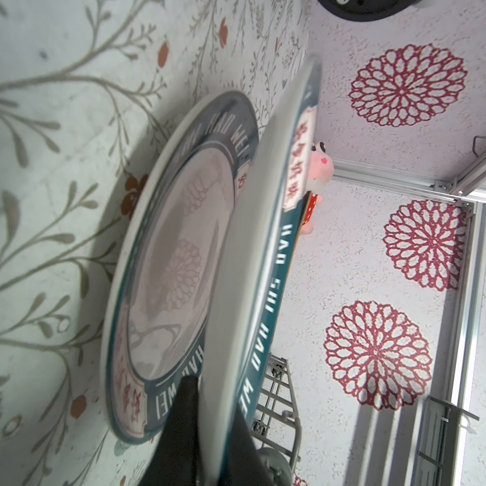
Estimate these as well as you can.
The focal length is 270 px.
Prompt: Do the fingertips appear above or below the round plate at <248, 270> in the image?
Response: Below

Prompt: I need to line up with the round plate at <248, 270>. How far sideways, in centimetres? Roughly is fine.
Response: Right by 1 centimeter

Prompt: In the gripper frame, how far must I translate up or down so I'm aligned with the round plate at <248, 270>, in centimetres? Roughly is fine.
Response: Up by 5 centimeters

